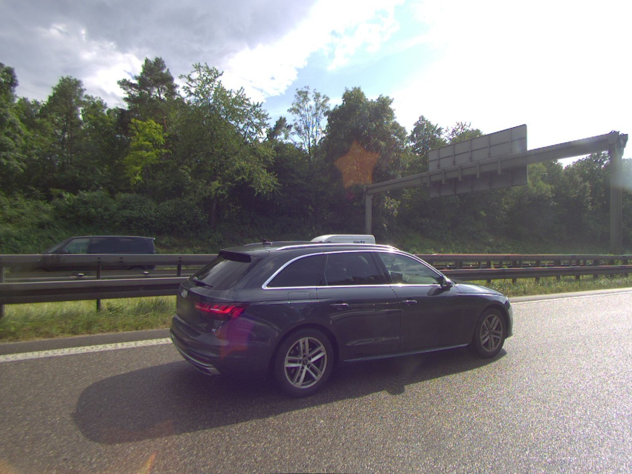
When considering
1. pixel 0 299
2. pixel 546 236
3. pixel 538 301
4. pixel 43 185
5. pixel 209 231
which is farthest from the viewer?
pixel 546 236

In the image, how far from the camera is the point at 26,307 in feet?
21.6

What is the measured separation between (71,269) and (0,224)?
22.9 m

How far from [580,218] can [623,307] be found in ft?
211

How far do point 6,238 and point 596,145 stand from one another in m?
34.4

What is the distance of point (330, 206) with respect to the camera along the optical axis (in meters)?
44.9

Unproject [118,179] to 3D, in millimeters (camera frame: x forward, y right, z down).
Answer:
(39892, -20304, -5642)

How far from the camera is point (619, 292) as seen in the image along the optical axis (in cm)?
1174

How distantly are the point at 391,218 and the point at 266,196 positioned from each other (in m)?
18.5

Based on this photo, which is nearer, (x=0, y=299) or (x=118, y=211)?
(x=0, y=299)

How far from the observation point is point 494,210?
57.1 m

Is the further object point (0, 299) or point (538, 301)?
point (538, 301)

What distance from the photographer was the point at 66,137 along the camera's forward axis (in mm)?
45254

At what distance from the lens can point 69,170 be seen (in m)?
34.6

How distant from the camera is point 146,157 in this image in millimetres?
32934

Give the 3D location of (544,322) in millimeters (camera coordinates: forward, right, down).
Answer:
(7290, 4265, 1541)

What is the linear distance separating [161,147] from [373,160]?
20.6 m

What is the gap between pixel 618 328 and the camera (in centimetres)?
685

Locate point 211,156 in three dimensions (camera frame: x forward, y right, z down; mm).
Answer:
(33739, -9053, -6698)

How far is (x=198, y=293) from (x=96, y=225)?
30.3m

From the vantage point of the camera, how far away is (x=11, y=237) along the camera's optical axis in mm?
25061

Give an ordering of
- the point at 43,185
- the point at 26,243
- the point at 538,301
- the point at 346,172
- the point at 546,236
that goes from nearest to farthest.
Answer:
the point at 538,301 → the point at 26,243 → the point at 43,185 → the point at 346,172 → the point at 546,236

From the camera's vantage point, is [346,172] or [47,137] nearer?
[47,137]
